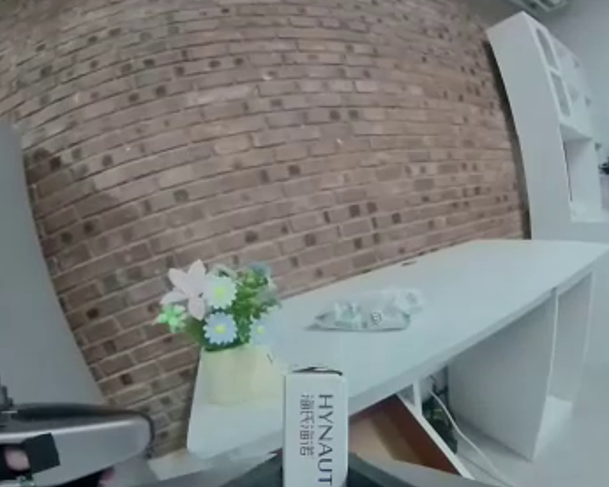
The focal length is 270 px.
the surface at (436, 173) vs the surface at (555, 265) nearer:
The surface at (555, 265)
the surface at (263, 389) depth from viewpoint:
31.3 centimetres
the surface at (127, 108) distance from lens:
74.6 centimetres
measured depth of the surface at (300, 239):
89.6 centimetres
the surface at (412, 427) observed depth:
37.0 centimetres
